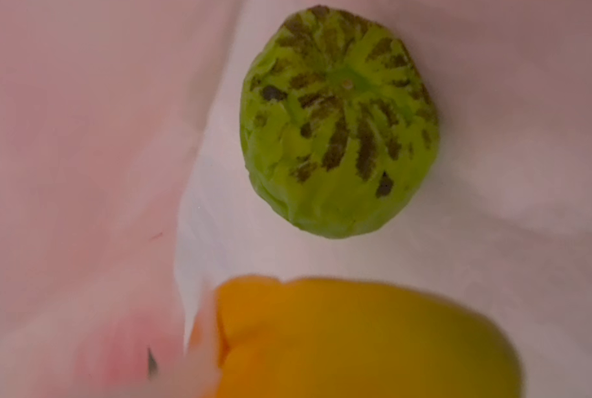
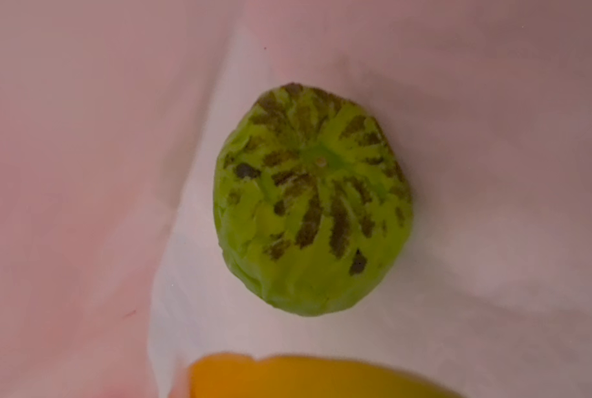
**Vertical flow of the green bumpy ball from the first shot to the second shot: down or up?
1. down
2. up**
1

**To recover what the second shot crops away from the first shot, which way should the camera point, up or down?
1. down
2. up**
1

